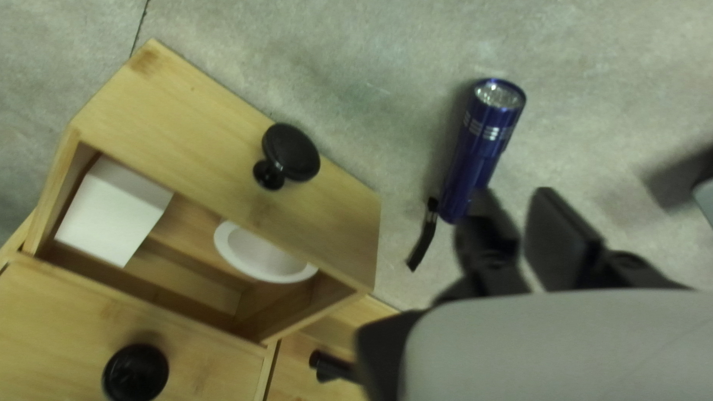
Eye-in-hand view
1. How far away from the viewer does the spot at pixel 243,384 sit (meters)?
0.254 m
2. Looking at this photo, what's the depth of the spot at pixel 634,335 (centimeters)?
7.2 cm
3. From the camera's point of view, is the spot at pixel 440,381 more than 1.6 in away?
Yes
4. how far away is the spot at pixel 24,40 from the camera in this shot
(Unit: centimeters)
20.9 cm
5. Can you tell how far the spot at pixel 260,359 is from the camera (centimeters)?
27.0 cm
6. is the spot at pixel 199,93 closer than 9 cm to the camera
No
